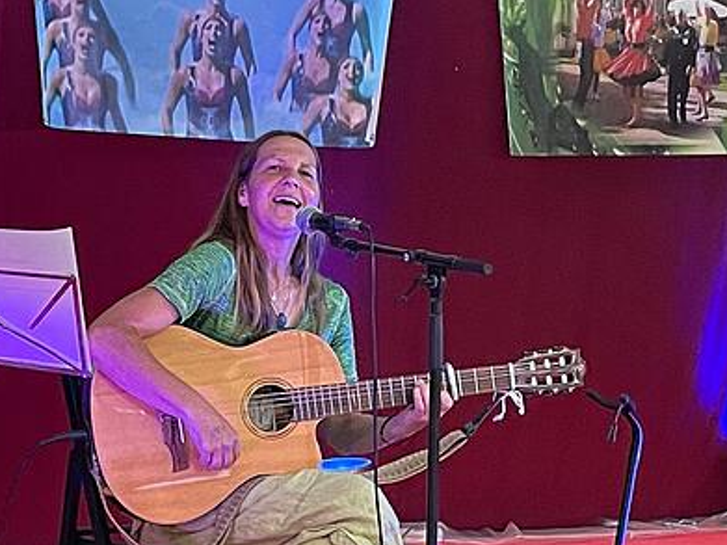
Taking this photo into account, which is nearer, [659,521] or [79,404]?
[79,404]

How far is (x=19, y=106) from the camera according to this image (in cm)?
560

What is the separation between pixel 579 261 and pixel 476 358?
1.68 feet

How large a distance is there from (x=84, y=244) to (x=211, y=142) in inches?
20.2

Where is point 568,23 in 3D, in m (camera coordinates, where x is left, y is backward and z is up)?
(-0.69, -6.31, 0.84)

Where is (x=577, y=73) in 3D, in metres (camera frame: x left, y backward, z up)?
(-0.72, -6.34, 0.67)

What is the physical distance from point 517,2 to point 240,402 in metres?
2.61

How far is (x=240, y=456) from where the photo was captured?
3994 mm

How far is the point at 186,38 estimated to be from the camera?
5.69 metres

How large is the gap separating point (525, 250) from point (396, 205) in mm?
526

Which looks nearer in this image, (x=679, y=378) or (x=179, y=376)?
(x=179, y=376)

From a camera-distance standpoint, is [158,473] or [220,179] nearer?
[158,473]

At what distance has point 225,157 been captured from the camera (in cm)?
592

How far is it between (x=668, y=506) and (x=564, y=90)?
159 centimetres

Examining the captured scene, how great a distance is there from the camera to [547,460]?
6587mm

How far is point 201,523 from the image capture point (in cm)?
389

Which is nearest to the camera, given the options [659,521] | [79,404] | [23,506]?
[79,404]

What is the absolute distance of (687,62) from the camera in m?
6.53

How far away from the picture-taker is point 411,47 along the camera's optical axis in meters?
6.19

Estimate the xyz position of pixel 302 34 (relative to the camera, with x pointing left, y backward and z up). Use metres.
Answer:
(0.19, -5.86, 0.74)

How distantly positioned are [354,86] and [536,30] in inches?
28.3

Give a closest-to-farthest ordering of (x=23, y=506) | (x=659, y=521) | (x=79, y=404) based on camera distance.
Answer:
(x=79, y=404)
(x=23, y=506)
(x=659, y=521)

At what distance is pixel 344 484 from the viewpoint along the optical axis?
3.83 metres
